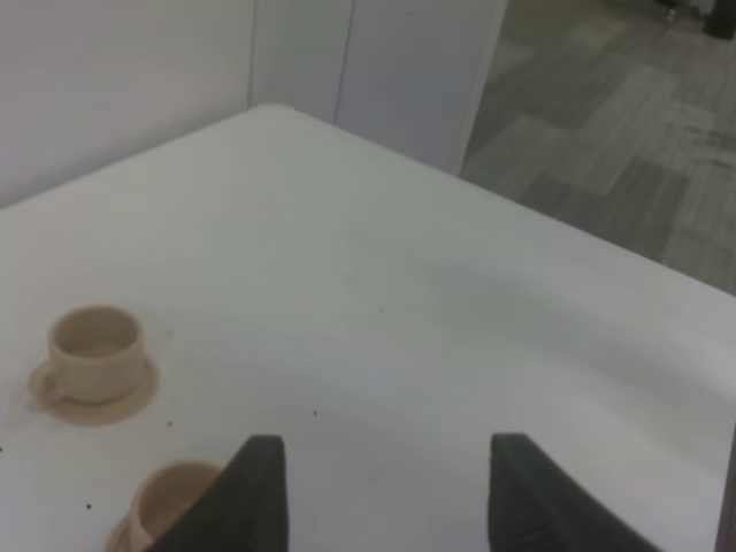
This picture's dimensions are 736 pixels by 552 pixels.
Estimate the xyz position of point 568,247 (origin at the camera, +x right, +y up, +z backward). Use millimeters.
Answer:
(174, 23, -604)

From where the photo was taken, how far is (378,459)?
0.41 m

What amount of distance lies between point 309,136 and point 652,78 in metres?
2.40

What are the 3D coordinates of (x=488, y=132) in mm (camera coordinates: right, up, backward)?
(378, 443, -2186)

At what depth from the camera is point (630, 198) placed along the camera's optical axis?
200.7cm

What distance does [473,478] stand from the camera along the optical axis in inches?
16.21

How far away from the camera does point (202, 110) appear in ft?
2.38

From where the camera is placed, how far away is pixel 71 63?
577 mm

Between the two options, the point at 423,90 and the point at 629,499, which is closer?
the point at 629,499

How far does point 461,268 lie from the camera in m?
0.56

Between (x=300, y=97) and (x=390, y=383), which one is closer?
(x=390, y=383)

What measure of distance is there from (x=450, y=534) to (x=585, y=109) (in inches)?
88.67

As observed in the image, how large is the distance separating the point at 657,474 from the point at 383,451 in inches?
6.78

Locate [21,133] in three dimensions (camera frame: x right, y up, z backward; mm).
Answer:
(-276, 113, -565)

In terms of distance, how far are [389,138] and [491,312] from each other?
56.6cm

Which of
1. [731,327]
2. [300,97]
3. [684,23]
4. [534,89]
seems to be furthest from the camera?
[684,23]

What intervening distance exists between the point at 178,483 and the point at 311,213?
28.6 cm

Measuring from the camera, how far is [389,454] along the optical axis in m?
0.41

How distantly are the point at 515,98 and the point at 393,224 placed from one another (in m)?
1.95

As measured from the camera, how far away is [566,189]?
1999 millimetres

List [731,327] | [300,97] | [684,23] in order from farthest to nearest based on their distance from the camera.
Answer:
[684,23] > [300,97] > [731,327]

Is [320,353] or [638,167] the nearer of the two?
[320,353]

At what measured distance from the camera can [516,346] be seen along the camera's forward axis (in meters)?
0.50
